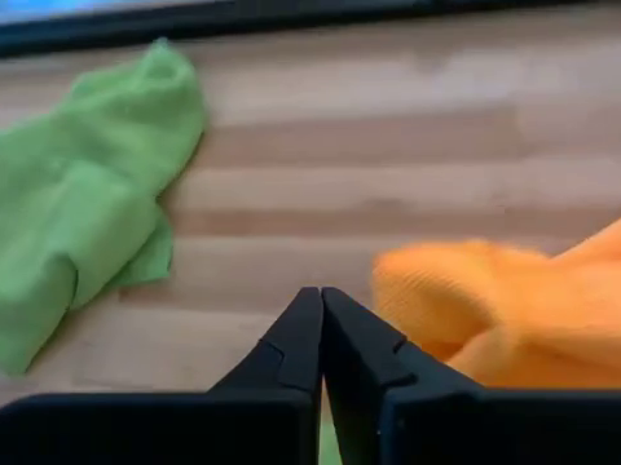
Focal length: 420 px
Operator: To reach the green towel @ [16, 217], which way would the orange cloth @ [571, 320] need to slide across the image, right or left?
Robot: Left.
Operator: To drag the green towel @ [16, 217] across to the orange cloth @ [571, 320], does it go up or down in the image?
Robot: Down.
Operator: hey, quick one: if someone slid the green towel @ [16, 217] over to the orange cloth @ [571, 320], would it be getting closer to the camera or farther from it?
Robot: Closer.
